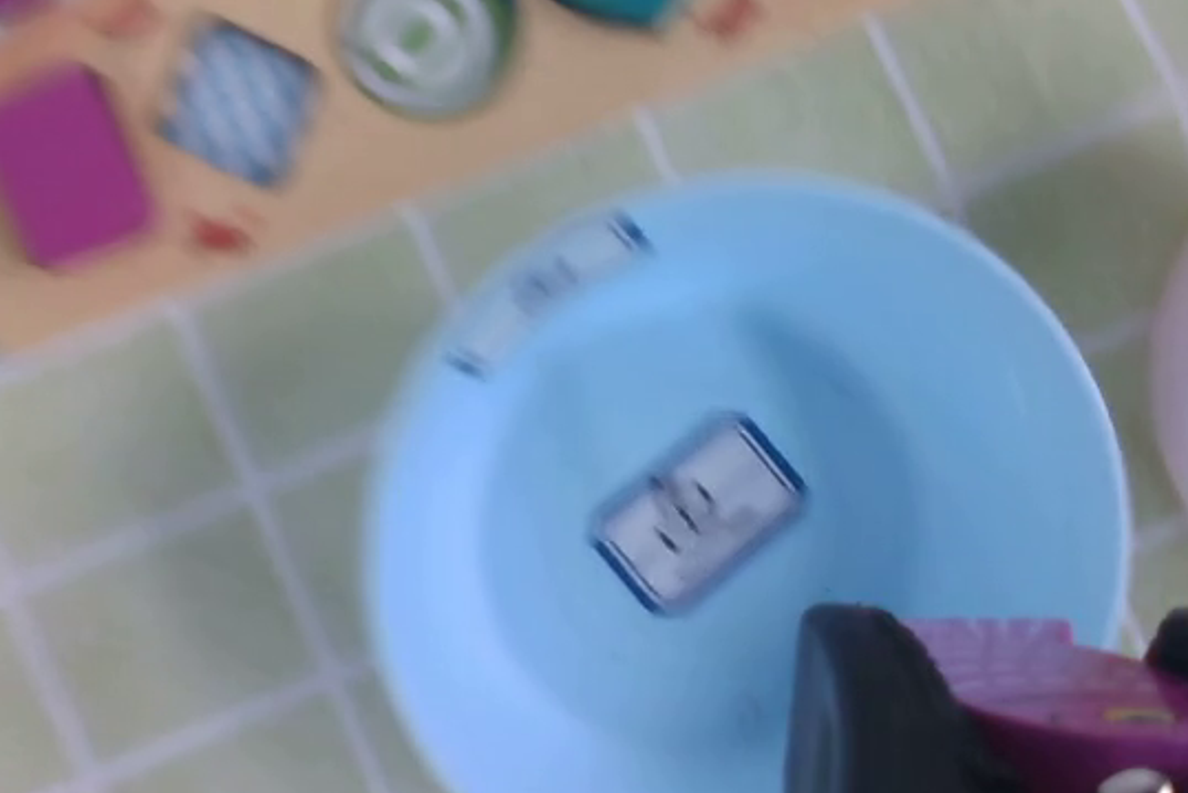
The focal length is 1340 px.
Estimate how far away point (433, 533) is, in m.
0.236
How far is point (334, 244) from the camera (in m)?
0.257
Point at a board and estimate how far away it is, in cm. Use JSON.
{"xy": [299, 171], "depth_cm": 25.6}
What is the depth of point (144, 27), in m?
0.256
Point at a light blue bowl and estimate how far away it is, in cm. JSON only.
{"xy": [475, 615], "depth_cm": 24.7}
